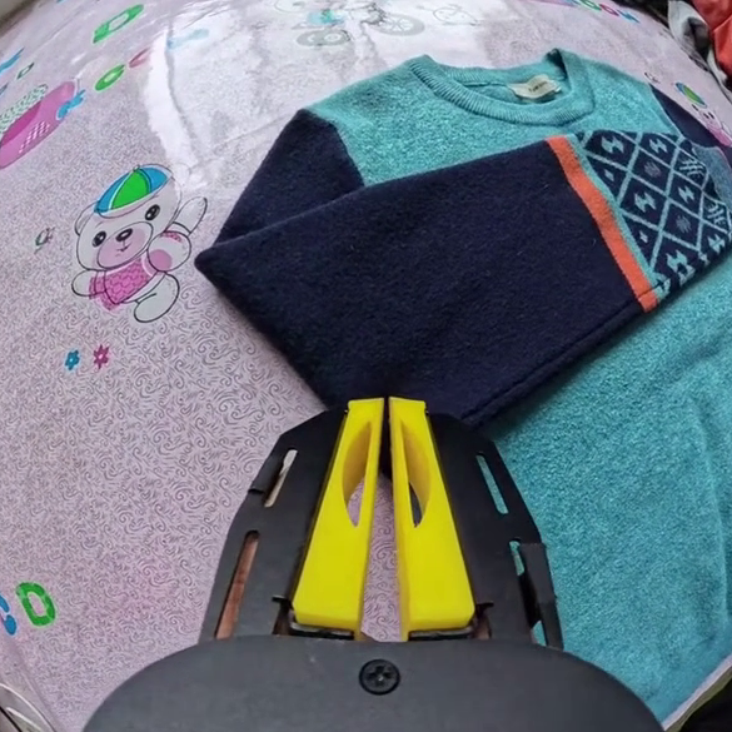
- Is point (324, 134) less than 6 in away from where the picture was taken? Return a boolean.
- false
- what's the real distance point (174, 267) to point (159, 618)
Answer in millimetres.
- 242 mm
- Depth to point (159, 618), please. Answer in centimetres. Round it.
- 18 cm
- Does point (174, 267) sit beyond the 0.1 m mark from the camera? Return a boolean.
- true
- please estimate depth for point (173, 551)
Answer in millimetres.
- 185 mm
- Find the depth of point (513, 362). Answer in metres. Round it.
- 0.20 m
